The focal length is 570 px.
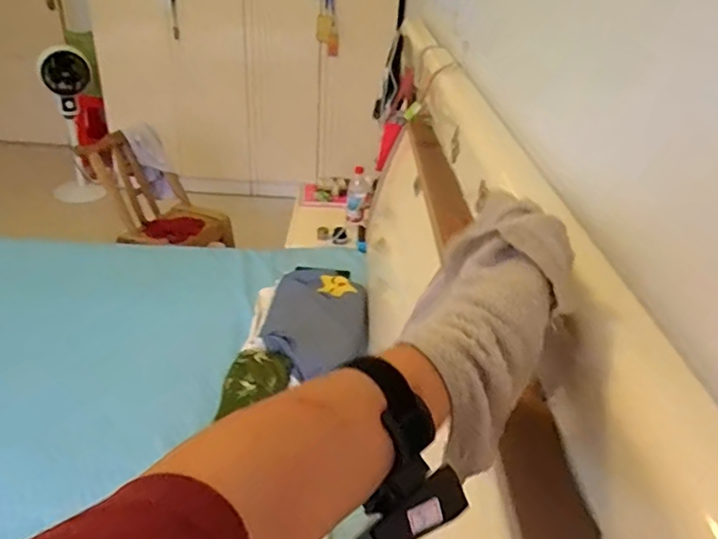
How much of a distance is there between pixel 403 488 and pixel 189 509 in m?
0.14

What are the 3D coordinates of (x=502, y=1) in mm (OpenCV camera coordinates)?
(309, -578, 1235)

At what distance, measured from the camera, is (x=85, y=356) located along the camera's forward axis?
6.284 feet

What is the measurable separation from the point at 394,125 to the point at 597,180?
849 millimetres

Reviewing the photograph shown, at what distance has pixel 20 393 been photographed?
1.81m

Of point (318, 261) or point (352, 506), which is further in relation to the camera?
point (318, 261)

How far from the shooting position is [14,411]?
1.78 m

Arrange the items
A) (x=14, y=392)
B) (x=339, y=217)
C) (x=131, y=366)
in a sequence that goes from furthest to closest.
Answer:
(x=339, y=217)
(x=131, y=366)
(x=14, y=392)

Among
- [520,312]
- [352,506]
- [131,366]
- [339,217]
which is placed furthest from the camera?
[339,217]

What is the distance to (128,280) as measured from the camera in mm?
1886

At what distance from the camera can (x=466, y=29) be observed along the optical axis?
50.59 inches

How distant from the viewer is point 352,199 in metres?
2.09

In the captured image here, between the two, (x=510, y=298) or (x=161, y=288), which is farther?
(x=161, y=288)

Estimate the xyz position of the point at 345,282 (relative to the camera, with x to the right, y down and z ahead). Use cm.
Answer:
(-3.7, 3.5, 157.7)

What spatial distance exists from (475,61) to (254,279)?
1.08 m

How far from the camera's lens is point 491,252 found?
0.44m

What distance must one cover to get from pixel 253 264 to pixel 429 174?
71.4cm

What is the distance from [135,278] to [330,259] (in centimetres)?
64.7

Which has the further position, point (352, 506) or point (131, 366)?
point (131, 366)

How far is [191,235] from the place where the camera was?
261.2 centimetres

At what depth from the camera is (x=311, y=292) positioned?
5.188 feet

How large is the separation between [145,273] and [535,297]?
169.5 cm

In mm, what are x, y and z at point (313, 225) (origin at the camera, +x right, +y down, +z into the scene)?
(-180, -171, 2245)
